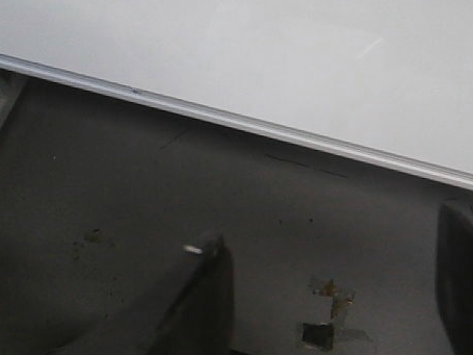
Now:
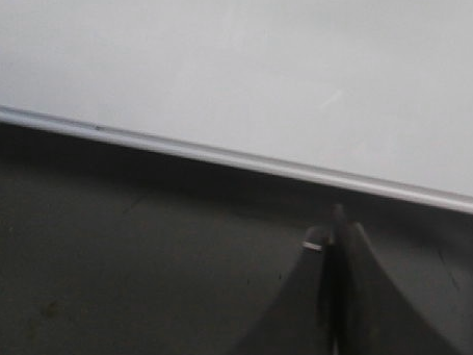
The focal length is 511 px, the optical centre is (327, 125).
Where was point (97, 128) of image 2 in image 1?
[135, 90]
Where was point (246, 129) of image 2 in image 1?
[286, 102]
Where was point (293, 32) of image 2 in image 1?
[341, 7]
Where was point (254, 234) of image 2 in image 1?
[287, 177]
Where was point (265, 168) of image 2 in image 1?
[304, 141]
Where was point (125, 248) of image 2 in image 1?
[162, 182]
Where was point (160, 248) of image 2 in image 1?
[196, 185]
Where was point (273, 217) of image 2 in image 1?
[307, 161]
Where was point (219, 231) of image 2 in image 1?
[253, 172]
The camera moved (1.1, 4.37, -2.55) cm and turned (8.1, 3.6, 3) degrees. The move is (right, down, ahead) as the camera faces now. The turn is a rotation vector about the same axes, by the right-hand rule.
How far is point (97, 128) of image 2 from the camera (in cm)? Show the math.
Same point in image 1: (135, 90)
Lens distortion: small
With the camera's turn undone = (135, 90) rotated by (-8.1, -3.6, -3) degrees = (97, 174)
Parallax in y = 174 - 128 = 46 px
Pixels from centre = 174 - 125 = 49 px
Depth = (focal length * move down - pixels from centre * move ahead) / parallax = (511 * 4.37 - 49 * (-2.55)) / 46 = (2233.07 - (-124.95)) / 46 = 2358.02 / 46 = 51.3 cm
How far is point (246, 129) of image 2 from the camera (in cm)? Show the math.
Same point in image 1: (286, 102)
Lens distortion: small
With the camera's turn undone = (286, 102) rotated by (-8.1, -3.6, -3) degrees = (254, 178)
Parallax in y = 178 - 129 = 49 px
Pixels from centre = 178 - 125 = 53 px
Depth = (focal length * move down - pixels from centre * move ahead) / parallax = (511 * 4.37 - 53 * (-2.55)) / 49 = (2233.07 - (-135.15)) / 49 = 2368.22 / 49 = 48.3 cm
